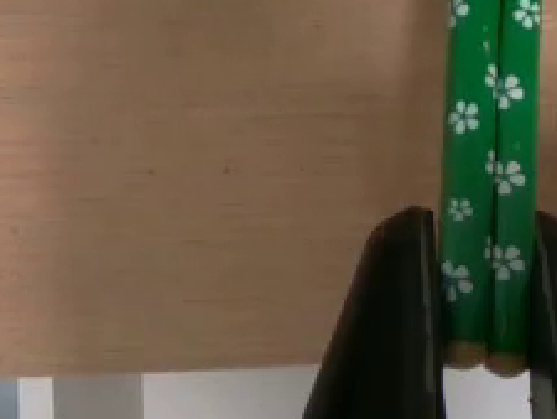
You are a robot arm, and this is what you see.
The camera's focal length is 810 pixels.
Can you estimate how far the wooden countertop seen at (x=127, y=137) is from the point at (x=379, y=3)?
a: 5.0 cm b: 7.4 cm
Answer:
a: 5.0 cm
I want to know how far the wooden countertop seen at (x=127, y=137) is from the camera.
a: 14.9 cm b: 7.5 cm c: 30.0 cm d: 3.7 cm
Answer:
a: 14.9 cm
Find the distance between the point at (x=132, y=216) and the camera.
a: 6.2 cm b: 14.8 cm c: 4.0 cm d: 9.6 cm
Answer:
b: 14.8 cm
